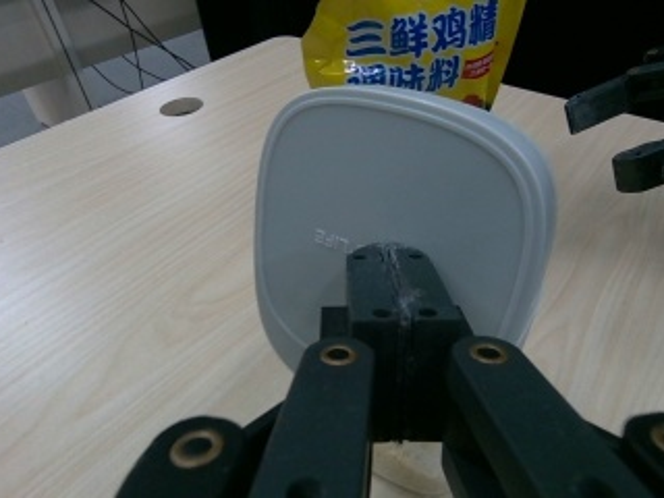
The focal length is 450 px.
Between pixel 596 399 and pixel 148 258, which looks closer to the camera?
pixel 596 399

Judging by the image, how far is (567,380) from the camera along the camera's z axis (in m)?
0.239

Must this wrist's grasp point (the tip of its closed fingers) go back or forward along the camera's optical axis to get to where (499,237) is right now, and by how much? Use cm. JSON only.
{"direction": "back", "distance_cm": 1.9}

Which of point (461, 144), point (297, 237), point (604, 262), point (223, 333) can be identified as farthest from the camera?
point (604, 262)

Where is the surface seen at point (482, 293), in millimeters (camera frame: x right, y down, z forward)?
(34, 10, 101)

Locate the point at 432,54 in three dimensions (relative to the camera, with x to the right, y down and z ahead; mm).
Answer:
(60, -115, 264)

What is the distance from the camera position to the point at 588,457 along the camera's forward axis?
51 mm

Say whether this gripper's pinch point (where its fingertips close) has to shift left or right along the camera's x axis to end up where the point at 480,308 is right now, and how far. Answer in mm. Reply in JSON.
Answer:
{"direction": "right", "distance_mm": 20}

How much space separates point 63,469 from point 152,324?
0.089 m

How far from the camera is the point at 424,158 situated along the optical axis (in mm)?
99

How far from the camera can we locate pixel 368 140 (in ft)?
0.350

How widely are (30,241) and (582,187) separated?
441 millimetres

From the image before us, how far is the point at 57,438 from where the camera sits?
232 millimetres

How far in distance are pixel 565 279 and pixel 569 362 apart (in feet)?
0.219

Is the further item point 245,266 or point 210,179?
point 210,179

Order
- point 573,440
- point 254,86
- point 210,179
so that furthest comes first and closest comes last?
point 254,86
point 210,179
point 573,440

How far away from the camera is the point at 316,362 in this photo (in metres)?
0.070

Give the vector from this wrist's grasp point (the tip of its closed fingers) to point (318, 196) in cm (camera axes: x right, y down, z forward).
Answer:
(-1.8, -2.2, 1.3)

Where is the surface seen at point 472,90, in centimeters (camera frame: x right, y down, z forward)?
(8.9, -10.0, 28.1)

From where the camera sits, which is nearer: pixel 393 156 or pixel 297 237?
pixel 393 156

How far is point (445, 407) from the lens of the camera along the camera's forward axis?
0.082 m

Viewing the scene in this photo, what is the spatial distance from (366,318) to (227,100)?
1.622ft

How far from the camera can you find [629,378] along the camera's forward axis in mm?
237

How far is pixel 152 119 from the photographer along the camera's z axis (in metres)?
0.495

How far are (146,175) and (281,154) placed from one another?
32.5 cm

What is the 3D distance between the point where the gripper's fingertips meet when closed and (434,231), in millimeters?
17
